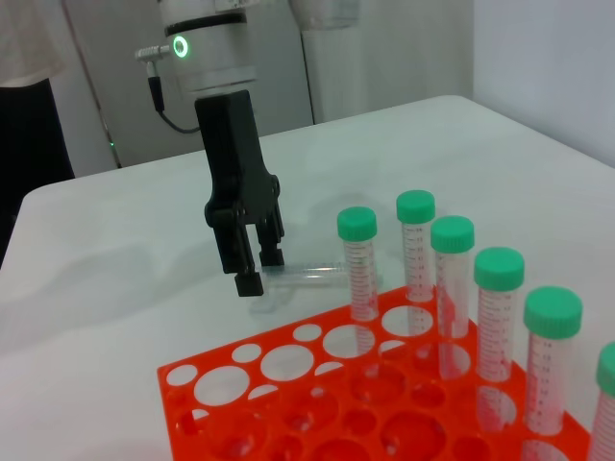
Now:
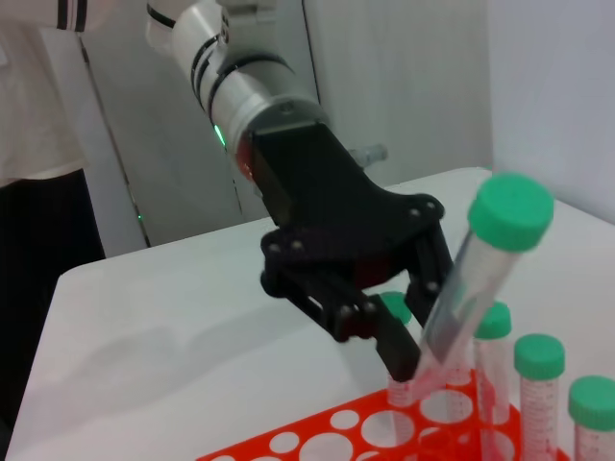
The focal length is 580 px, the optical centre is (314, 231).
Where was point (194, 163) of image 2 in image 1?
[169, 87]
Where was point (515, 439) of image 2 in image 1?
[472, 351]
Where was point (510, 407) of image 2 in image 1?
[469, 321]
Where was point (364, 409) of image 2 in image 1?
[327, 323]
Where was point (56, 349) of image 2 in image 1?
[20, 264]
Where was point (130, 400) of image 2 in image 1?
[95, 314]
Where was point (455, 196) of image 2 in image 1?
[432, 124]
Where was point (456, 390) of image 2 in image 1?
[418, 306]
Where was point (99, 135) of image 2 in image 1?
[68, 54]
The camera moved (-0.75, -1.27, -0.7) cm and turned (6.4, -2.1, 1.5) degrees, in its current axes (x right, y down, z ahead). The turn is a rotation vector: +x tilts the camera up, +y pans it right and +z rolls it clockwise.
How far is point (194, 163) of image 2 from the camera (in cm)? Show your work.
In image 1: (169, 87)
Lens distortion: small
Corrected for the turn = (169, 87) rotated by (-6.4, 2.1, -1.5) degrees = (191, 159)
Parallax in y = 159 − 163 = -4 px, too small to triangulate
Depth ≈ 220.1 cm
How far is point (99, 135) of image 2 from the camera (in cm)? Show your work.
In image 1: (68, 54)
Lens distortion: small
Corrected for the turn = (68, 54) rotated by (-6.4, 2.1, -1.5) degrees = (95, 131)
Parallax in x = 95 − 99 = -4 px, too small to triangulate
Depth ≈ 211.8 cm
